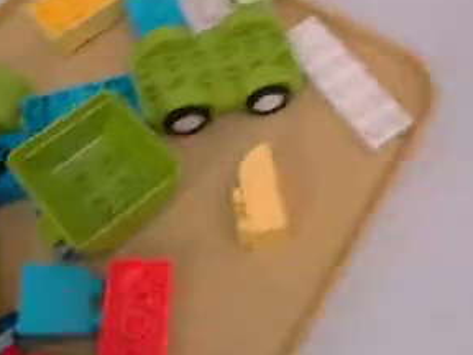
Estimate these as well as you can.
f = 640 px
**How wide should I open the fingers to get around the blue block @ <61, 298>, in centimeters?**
4 centimeters

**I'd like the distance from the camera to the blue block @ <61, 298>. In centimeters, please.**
30 centimeters

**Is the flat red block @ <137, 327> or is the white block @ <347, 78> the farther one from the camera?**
the white block

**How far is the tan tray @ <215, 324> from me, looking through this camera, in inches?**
13 inches

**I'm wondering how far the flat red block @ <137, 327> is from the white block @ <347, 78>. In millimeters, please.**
186 millimeters

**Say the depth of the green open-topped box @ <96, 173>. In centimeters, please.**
34 centimeters

